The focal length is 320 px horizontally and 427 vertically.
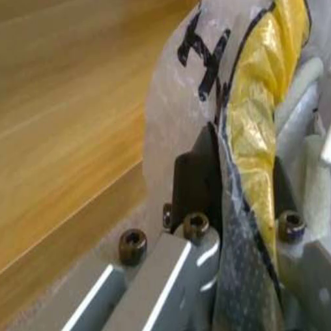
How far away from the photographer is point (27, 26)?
0.513m

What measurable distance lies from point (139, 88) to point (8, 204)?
22.1 centimetres

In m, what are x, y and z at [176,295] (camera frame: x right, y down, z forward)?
(0.003, 0.025, 0.082)

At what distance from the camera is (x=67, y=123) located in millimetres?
423

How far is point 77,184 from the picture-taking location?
377 mm

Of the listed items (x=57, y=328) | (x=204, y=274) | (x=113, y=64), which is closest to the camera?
(x=57, y=328)

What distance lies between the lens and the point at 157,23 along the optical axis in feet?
1.951

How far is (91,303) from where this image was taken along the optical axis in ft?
0.266

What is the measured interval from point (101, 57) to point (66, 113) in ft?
0.369

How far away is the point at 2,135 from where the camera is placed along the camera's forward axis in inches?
15.51

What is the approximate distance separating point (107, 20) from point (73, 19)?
0.058 metres

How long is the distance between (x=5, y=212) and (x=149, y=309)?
1.029ft

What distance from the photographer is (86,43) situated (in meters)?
0.521

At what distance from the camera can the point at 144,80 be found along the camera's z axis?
50.3cm

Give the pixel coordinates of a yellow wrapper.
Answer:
(263,85)

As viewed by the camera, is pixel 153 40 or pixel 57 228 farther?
pixel 153 40

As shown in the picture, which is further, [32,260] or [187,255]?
[32,260]

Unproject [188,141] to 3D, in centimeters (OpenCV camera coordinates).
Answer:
(1.1, -0.8, 14.4)
